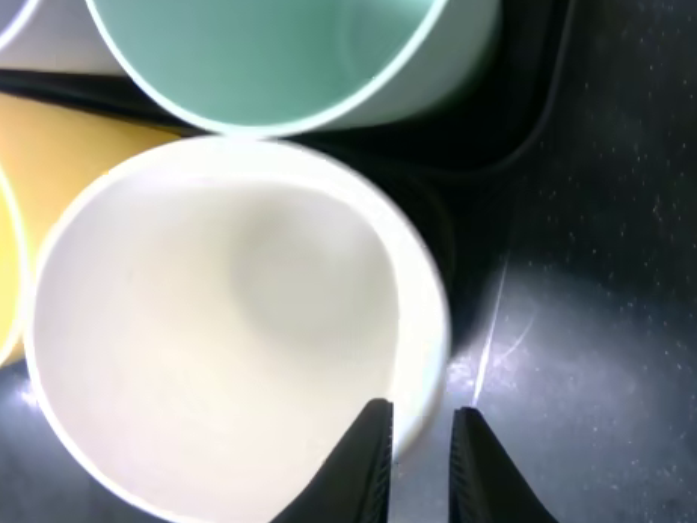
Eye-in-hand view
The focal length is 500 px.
**Question:** What lateral and vertical jog brings the TCP onto the line toward the mint cup near <273, 44>? [centimetres]
**Answer:** 3.9cm to the left, 6.5cm up.

